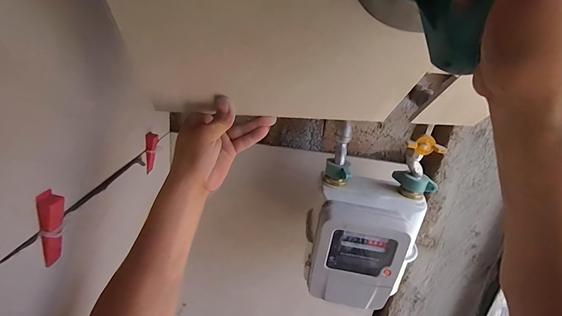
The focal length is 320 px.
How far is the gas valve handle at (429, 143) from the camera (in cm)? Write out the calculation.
Edges: (406, 143), (447, 151)
True size ≈ 6.3 cm
Apparent size = √((447 - 406)² + (151 - 143)²) = 42 px
Distance from the camera = focal length × true size / apparent size = 320 × 6.3 / 42 = 48.0 cm
